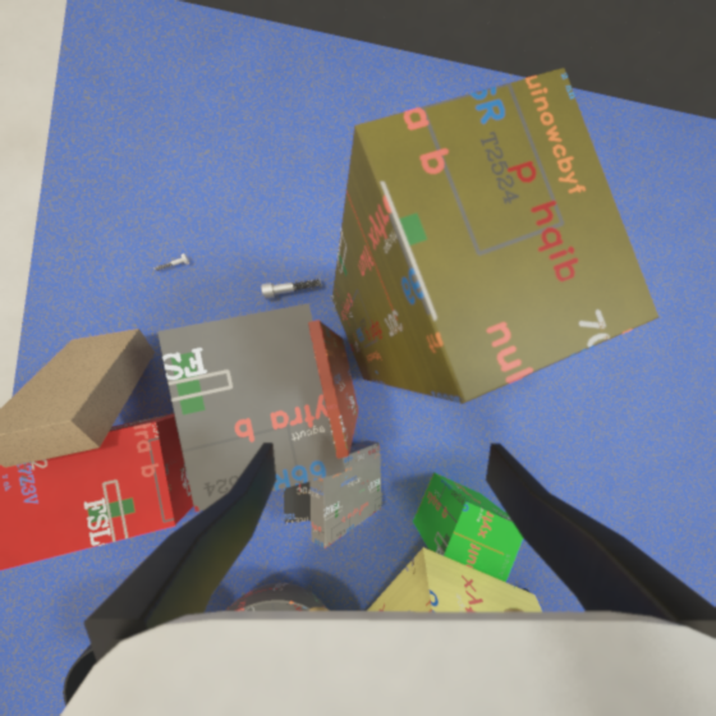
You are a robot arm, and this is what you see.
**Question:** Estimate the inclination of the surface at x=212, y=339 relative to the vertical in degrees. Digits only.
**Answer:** 90

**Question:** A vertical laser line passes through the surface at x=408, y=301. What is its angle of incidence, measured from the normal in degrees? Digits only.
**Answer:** 90

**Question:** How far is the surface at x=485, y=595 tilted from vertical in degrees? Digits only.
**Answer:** 26

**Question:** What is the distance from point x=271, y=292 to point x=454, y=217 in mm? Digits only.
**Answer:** 224

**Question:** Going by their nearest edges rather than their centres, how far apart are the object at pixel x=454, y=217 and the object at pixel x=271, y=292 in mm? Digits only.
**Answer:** 15

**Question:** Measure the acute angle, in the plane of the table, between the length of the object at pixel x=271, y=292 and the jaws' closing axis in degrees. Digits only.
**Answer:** 12

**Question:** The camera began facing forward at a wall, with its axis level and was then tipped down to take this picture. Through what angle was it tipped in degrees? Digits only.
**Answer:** 82

